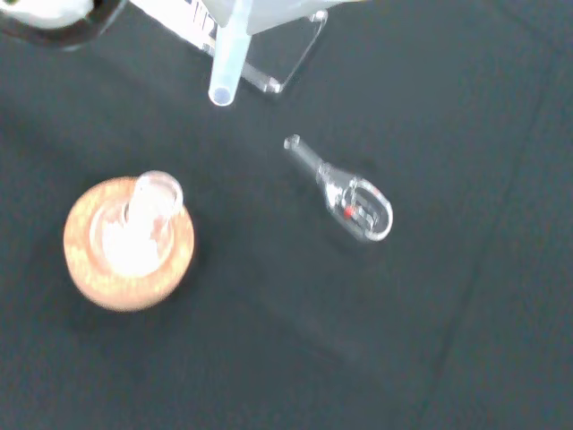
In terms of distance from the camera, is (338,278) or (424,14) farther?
(424,14)

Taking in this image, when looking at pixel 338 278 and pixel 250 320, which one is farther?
pixel 338 278

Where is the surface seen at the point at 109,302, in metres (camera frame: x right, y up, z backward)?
(-0.110, -0.053, -0.338)

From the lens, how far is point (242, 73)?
44.8 centimetres

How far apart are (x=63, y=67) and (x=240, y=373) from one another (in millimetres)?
253

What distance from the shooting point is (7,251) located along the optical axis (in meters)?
0.348

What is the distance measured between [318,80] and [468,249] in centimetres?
19.1

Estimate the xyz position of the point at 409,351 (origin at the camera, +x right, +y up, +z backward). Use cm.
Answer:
(9.0, -10.1, -41.0)

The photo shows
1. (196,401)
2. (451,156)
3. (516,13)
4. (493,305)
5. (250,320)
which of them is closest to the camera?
(196,401)

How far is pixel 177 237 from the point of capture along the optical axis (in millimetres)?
359

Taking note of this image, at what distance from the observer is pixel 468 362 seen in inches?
16.61

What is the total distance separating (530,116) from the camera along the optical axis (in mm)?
532

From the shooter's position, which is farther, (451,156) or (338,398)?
(451,156)

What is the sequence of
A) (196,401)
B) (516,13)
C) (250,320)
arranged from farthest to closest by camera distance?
1. (516,13)
2. (250,320)
3. (196,401)

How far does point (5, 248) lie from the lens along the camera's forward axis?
34.9 centimetres

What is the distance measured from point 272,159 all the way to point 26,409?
237mm

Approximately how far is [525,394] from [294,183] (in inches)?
9.55

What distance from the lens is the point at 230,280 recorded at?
38.6 cm

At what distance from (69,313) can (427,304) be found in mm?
259

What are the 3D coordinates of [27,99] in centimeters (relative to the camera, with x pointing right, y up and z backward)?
(-18.3, 8.1, -38.5)

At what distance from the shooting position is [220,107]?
431 mm

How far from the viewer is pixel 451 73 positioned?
20.47 inches

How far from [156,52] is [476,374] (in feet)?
1.151
